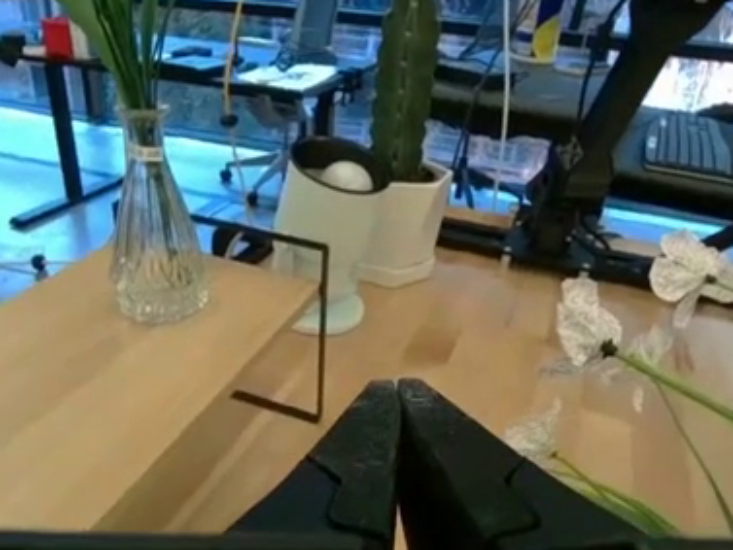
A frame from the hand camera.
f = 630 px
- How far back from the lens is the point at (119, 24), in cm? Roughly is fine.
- 35 centimeters
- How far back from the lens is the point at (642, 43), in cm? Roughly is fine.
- 68 centimeters
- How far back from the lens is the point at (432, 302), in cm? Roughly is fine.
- 81 centimeters
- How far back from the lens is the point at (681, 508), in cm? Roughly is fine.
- 53 centimeters
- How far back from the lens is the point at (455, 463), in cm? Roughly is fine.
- 8 centimeters
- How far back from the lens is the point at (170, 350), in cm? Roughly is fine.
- 41 centimeters
